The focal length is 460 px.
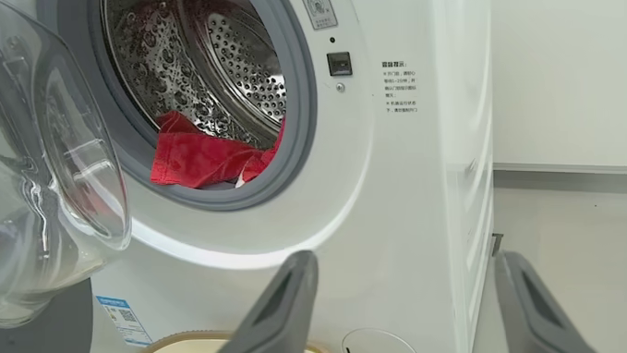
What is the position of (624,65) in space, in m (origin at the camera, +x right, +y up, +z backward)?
(0.602, 0.223, -0.850)

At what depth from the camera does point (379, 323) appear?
56.6cm

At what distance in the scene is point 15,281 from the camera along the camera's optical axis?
0.355 meters

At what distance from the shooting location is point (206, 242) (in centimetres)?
63.8

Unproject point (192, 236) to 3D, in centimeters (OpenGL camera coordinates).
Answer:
(-16.1, -8.1, -64.5)

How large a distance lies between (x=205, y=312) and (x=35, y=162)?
0.373m

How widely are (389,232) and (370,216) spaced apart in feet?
0.089

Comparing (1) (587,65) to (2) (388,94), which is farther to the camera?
(1) (587,65)

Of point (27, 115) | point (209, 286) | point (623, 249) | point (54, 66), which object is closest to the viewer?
point (27, 115)

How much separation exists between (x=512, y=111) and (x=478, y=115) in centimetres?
41.4

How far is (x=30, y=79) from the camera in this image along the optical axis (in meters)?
0.423

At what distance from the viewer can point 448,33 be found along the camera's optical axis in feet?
1.372

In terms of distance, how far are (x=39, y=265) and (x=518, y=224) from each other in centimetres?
89.9

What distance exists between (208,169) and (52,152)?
255mm

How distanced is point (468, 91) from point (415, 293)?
24.3 cm

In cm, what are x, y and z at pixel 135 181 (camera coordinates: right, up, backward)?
(-22.7, -1.0, -64.1)

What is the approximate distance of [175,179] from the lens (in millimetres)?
623

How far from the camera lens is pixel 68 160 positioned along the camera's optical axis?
0.414 meters

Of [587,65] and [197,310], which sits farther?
[587,65]

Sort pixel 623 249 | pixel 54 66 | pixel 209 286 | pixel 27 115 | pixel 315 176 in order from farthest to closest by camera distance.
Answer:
pixel 623 249 > pixel 209 286 > pixel 315 176 > pixel 54 66 > pixel 27 115

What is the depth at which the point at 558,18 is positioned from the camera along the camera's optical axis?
868mm

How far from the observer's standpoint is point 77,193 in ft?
1.311

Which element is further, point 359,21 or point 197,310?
point 197,310
